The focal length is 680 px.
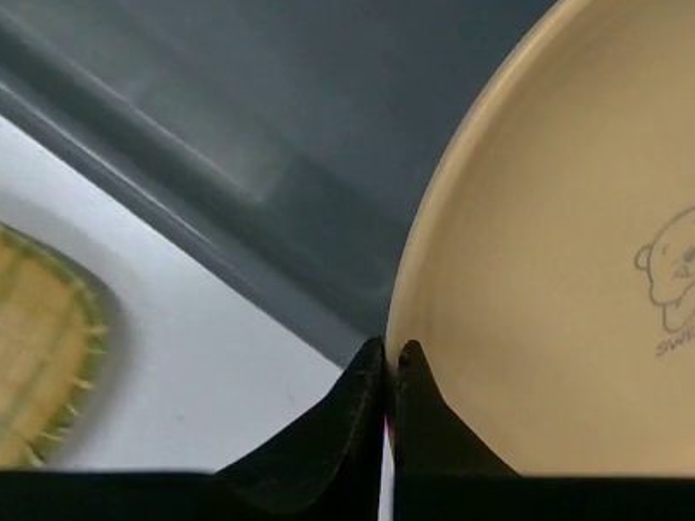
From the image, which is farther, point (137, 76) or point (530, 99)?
point (137, 76)

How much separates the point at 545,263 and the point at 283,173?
0.316m

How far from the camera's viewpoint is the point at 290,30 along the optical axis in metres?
0.468

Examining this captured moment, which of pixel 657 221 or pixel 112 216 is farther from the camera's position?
pixel 112 216

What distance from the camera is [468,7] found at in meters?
0.481

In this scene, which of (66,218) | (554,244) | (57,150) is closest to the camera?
(554,244)

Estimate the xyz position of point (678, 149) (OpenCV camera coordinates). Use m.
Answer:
(0.084, -0.028, 0.164)

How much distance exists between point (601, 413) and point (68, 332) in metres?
0.338

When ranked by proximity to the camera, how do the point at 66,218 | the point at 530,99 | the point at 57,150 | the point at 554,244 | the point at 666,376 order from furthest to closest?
the point at 66,218 → the point at 57,150 → the point at 666,376 → the point at 554,244 → the point at 530,99

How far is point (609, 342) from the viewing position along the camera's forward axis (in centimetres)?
18.4

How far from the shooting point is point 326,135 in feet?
1.532

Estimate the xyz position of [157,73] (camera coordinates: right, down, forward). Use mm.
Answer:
(-123, -123, 459)

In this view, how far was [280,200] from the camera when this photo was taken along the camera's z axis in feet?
1.517

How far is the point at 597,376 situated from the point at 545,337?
2.6 cm

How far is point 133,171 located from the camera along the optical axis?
0.327 meters

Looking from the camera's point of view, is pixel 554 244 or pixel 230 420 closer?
pixel 554 244

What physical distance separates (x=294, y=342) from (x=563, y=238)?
0.313m

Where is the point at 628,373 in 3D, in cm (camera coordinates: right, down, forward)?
(8.3, 3.3, 19.1)

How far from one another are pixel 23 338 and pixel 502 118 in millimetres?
384

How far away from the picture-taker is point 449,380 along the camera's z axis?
0.168m

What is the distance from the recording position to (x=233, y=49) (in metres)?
0.464

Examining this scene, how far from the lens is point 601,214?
0.167 meters

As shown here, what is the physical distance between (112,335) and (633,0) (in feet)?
1.280
